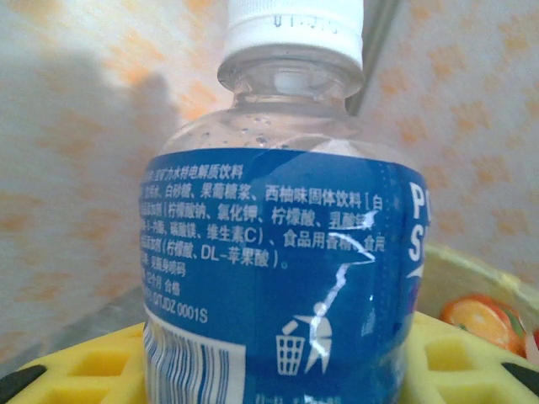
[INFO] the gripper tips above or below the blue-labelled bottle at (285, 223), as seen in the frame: below
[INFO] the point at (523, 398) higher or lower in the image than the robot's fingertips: lower
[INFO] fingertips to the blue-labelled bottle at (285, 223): 5.1 centimeters
